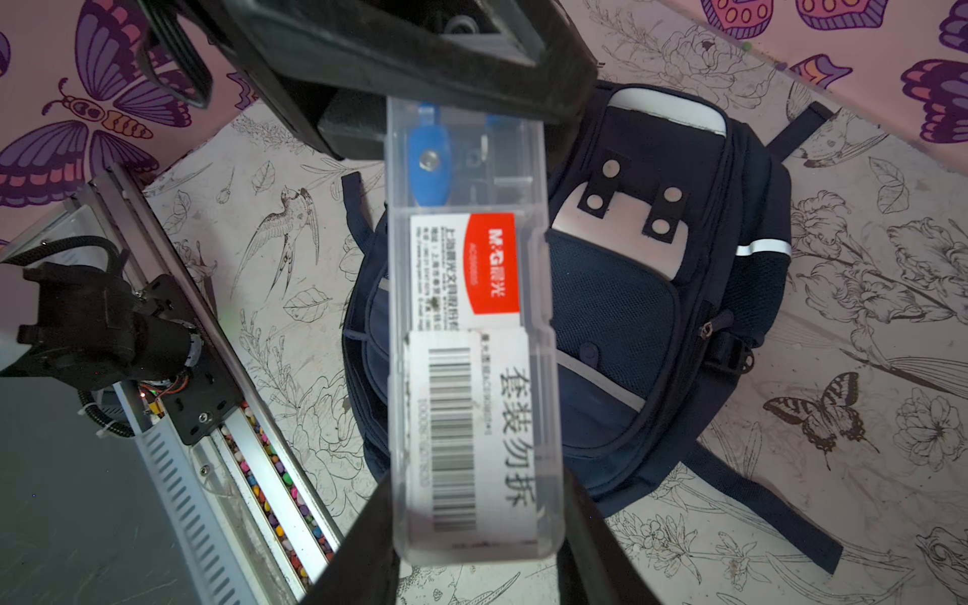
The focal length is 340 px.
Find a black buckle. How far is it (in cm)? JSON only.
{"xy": [727, 358], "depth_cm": 27.9}
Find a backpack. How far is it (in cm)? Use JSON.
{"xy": [670, 187], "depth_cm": 30.7}
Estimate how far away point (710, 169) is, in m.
0.31
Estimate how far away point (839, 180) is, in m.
0.37
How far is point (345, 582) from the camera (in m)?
0.06
